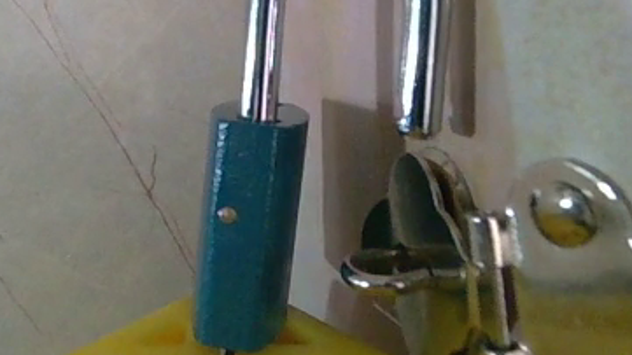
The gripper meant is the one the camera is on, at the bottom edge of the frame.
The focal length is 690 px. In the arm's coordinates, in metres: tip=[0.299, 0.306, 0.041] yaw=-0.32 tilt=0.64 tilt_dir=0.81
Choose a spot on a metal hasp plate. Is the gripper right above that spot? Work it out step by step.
Metal hasp plate: pixel (596, 303)
Going straight down, the gripper lands at: (178, 304)
Offset right in the image: about 0.013 m
Offset up in the image: about 0.014 m
Image right, in the arm's axes = (cos(yaw), sin(yaw)) = (cos(-0.32), sin(-0.32)) = (0.949, -0.315)
Image up, in the arm's axes = (-sin(yaw), cos(yaw)) = (0.315, 0.949)
Move = offset right * image right + offset up * image up = 0.013 * (0.949, -0.315) + 0.014 * (0.315, 0.949) = (0.017, 0.009) m
New position = tip + move = (0.299, 0.306) + (0.017, 0.009) = (0.316, 0.315) m
Distance to move = sqrt(0.017^2 + 0.009^2) = 0.019 m
Lined up (within 0.02 m)? 0.019 < 0.02, so yes
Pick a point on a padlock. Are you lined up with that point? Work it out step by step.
Padlock: pixel (256, 133)
Going straight down, the gripper lands at: (178, 304)
Offset right in the image: about -0.004 m
Offset up in the image: about 0.027 m
Image right, in the arm's axes = (cos(yaw), sin(yaw)) = (cos(-0.32), sin(-0.32)) = (0.949, -0.315)
Image up, in the arm's axes = (-sin(yaw), cos(yaw)) = (0.315, 0.949)
Move = offset right * image right + offset up * image up = -0.004 * (0.949, -0.315) + 0.027 * (0.315, 0.949) = (0.005, 0.027) m
New position = tip + move = (0.299, 0.306) + (0.005, 0.027) = (0.304, 0.333) m
Distance to move = sqrt(0.005^2 + 0.027^2) = 0.027 m
Lined up (within 0.02 m)? 0.027 >= 0.02, so no
